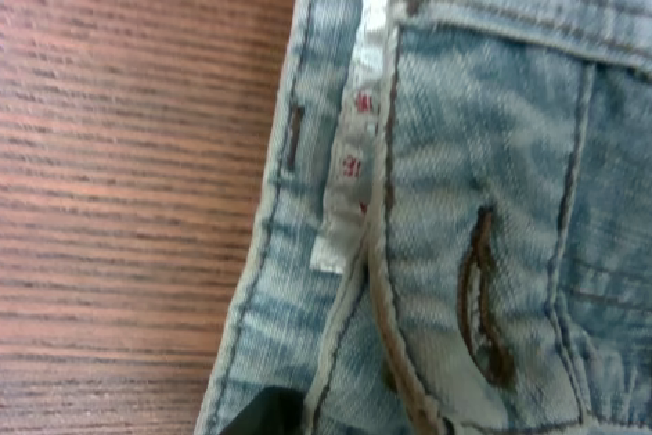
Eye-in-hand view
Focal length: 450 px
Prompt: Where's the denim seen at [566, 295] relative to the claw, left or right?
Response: Right.

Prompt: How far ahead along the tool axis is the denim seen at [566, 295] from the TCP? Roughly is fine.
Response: 0.02 m.

